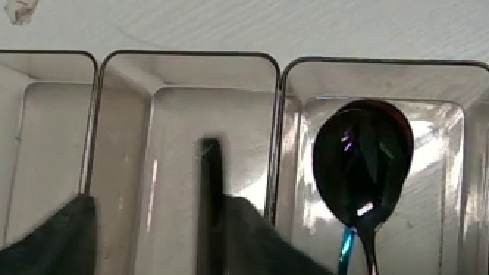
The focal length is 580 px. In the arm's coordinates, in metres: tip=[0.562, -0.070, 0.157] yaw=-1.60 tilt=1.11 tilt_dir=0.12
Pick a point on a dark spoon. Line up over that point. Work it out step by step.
Dark spoon: pixel (363, 146)
Where the gripper would land: (255, 233)
Gap right in the picture ≈ 0.052 m
Gap up in the picture ≈ 0.035 m
Picture right, in the arm's axes = (cos(yaw), sin(yaw)) = (cos(-1.60), sin(-1.60)) = (-0.029, -1.000)
Picture up, in the arm's axes = (-sin(yaw), cos(yaw)) = (1.000, -0.029)
Move = gap right * picture right + gap up * picture up = 0.052 * (-0.029, -1.000) + 0.035 * (1.000, -0.029) = (0.033, -0.053) m
Goal = tip + move = (0.562, -0.070) + (0.033, -0.053) = (0.595, -0.123) m
Length of the move = sqrt(0.033^2 + (-0.053)^2) = 0.062 m
Lined up before moving (within 0.02 m)? 0.062 >= 0.02, so no
